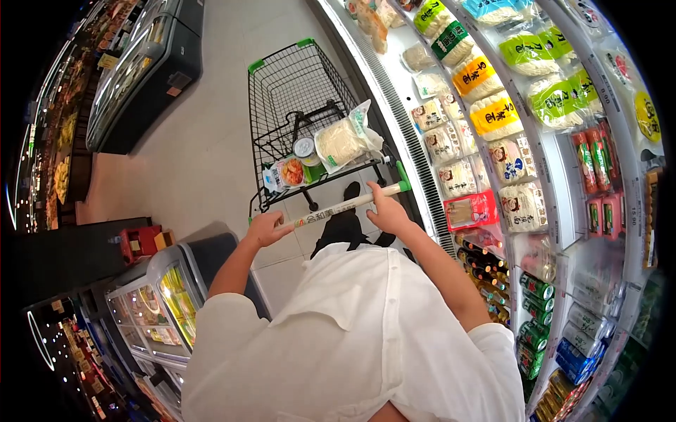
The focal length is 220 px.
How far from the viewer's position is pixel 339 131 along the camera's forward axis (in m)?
0.71

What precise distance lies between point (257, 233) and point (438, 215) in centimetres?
87.9

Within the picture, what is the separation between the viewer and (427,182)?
1038 millimetres

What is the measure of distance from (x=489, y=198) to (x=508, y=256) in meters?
0.32

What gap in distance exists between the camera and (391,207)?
57.3cm

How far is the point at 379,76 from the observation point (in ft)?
3.33

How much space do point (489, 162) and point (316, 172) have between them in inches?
26.47

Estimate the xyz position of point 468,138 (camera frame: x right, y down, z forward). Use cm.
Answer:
(59.1, -37.5, 81.5)

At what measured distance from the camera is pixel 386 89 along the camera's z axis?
39.98 inches

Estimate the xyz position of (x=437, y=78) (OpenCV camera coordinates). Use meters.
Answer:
(0.529, -0.766, 0.902)

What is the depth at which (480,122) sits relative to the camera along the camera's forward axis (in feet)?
1.87

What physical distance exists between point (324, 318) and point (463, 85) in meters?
0.81

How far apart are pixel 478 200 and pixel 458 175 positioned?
15.9 cm

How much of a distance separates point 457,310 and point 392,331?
219mm

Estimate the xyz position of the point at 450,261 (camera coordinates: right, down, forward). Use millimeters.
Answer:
(242, 90, 426)

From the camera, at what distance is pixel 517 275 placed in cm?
61.1

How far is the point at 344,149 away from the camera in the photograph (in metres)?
0.70

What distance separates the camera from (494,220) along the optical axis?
86.5cm
